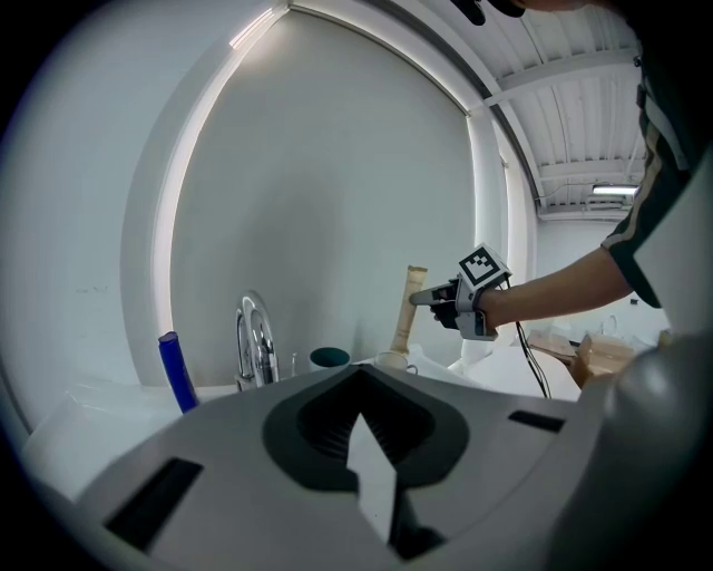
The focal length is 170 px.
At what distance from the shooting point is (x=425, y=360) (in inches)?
19.56

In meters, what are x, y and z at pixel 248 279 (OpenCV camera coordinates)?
(-0.277, -0.017, 0.387)

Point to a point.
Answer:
(362,415)

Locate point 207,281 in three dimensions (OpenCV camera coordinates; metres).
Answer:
(-0.368, -0.011, 0.334)

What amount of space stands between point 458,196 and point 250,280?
108.9 centimetres

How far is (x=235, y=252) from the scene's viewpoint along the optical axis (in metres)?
0.362

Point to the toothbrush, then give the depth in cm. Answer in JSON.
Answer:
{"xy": [409, 308], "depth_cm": 35.9}

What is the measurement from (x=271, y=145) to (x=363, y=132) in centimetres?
33.8

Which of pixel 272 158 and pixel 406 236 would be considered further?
pixel 406 236

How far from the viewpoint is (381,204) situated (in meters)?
0.562

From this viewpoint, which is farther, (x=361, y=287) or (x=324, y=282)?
(x=361, y=287)

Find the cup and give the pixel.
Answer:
(393, 361)

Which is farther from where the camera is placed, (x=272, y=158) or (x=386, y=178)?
(x=386, y=178)

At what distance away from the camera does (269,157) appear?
361mm

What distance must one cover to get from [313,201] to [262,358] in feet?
1.457

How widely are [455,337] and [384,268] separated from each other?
745 millimetres

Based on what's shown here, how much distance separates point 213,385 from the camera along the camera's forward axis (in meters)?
0.346

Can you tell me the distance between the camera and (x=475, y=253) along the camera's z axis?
9.92 inches

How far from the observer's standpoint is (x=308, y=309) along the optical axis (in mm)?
477

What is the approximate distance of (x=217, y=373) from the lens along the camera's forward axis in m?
0.355
